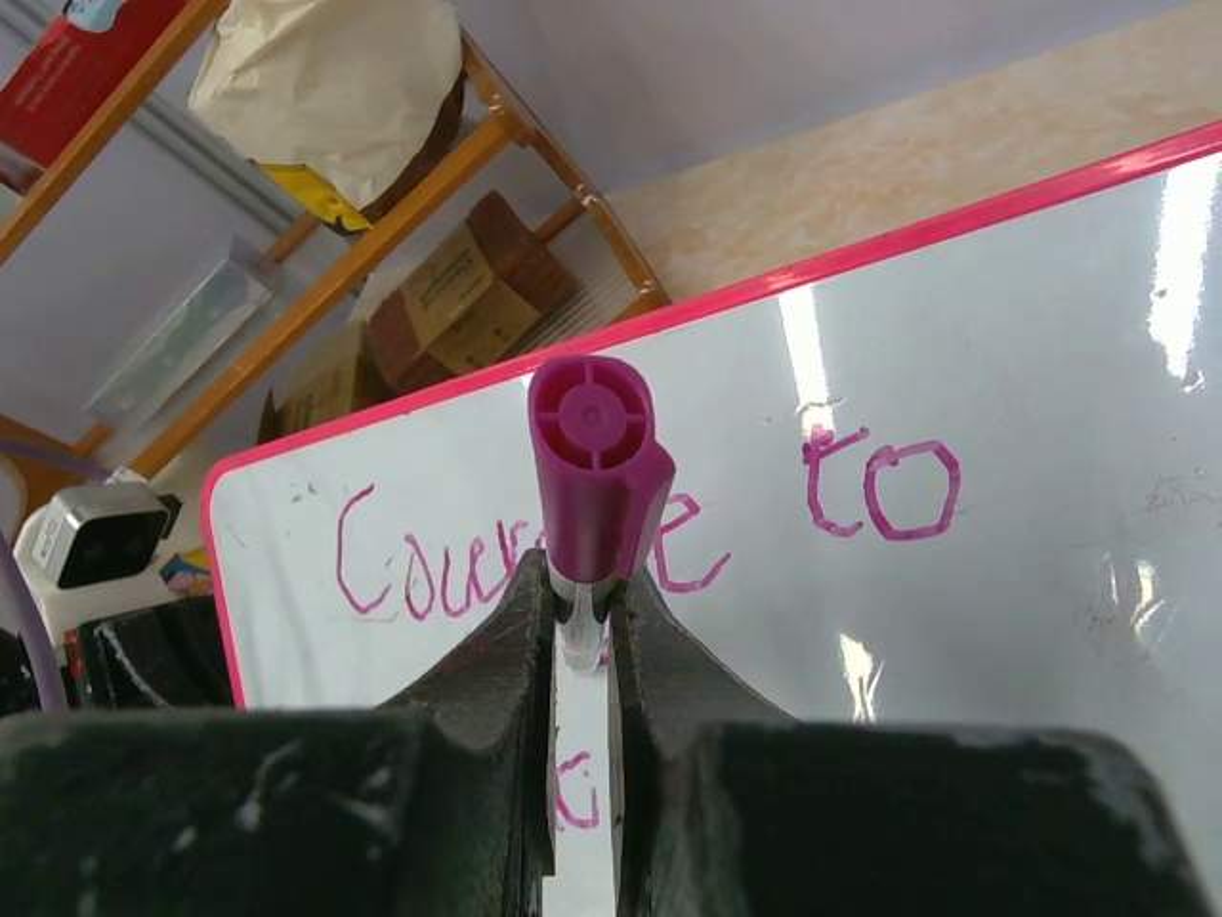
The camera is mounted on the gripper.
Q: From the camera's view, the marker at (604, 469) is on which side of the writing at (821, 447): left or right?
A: left
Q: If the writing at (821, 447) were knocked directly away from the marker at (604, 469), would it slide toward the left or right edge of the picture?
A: right
